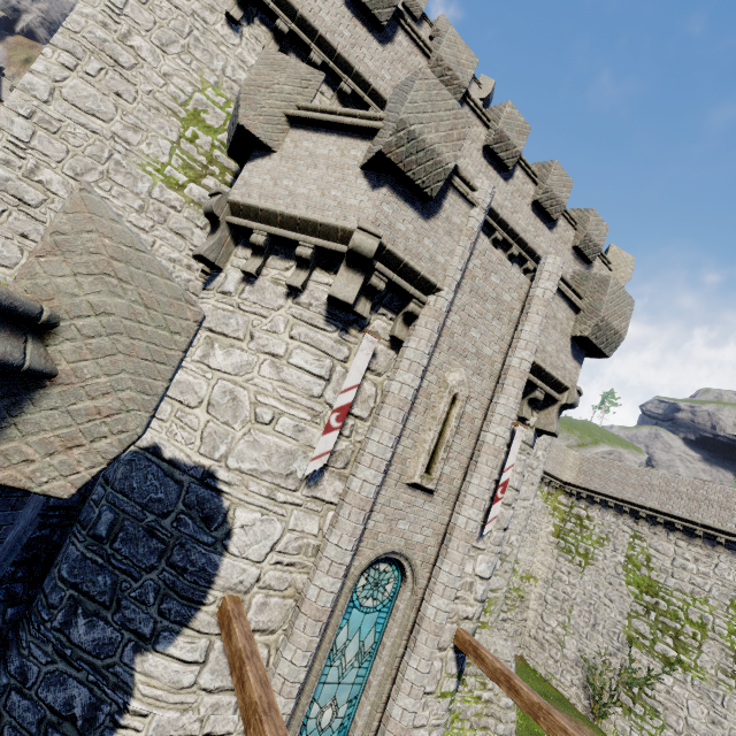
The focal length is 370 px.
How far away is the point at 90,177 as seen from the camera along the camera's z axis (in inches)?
304

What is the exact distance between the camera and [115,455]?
2988 mm

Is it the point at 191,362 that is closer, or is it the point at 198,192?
the point at 191,362

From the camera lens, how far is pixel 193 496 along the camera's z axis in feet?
20.9

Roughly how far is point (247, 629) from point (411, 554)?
11.9 feet

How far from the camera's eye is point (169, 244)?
27.8 ft

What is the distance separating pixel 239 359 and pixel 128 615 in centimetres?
458

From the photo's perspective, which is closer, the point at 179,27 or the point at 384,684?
the point at 384,684

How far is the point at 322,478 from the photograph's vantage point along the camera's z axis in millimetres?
6898

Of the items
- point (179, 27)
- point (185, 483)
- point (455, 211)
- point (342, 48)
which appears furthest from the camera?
point (342, 48)

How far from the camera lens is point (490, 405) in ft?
29.0

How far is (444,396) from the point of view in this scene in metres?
8.12

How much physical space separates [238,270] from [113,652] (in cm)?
692

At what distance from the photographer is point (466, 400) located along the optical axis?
27.7ft

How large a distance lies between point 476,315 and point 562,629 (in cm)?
2858

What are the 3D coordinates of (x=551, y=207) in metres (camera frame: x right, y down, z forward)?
(7.15, -6.25, 14.34)

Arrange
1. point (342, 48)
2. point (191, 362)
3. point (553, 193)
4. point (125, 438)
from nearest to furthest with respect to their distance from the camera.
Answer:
point (125, 438)
point (191, 362)
point (342, 48)
point (553, 193)

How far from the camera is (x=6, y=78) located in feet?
150

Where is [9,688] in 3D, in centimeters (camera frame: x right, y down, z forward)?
(-588, 526, 604)

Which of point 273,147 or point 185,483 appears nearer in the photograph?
point 185,483

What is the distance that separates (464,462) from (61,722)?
8.29 meters

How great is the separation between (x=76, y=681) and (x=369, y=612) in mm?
5034

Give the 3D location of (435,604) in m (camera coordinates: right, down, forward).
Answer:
(1.43, 5.01, 7.80)
